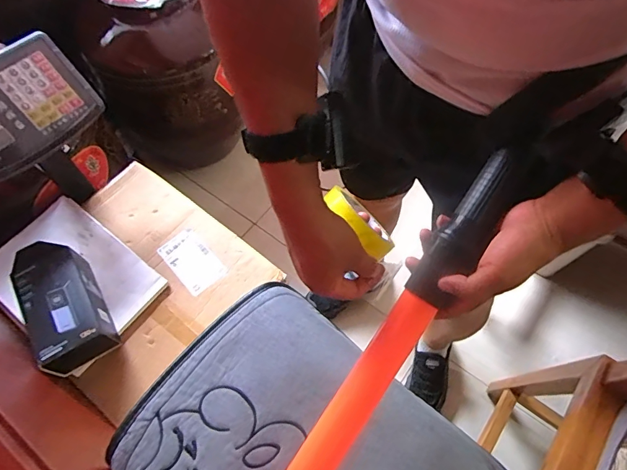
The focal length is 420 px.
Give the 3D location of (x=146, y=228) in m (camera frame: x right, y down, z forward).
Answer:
(-0.326, -0.013, 0.832)

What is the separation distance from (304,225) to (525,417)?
870 millimetres

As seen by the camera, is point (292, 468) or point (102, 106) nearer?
point (292, 468)

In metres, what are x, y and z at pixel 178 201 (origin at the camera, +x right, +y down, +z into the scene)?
(-0.271, -0.067, 0.853)

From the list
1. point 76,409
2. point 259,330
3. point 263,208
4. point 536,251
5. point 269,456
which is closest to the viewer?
point 536,251

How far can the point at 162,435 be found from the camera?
0.498 meters

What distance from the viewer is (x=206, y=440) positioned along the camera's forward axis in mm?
498

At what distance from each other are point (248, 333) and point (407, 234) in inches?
25.68

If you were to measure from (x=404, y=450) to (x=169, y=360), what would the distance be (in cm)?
41.9

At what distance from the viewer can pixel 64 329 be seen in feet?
2.147

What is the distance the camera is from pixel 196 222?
832 millimetres

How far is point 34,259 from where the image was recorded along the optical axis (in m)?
0.703

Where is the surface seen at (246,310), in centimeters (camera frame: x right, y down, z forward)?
(-9.2, 10.4, 58.5)

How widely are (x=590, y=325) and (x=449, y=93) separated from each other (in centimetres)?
97.6

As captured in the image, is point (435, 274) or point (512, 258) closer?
point (512, 258)

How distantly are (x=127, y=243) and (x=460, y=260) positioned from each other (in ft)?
2.100

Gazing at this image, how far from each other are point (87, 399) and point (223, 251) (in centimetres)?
32.5

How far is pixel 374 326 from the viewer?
3.492ft

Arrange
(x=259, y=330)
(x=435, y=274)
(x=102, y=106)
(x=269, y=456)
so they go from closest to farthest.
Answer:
(x=435, y=274) < (x=269, y=456) < (x=259, y=330) < (x=102, y=106)

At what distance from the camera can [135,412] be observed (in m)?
0.509

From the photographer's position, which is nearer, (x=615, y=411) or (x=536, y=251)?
(x=536, y=251)

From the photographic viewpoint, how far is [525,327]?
1.103 meters

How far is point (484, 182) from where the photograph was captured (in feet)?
1.367
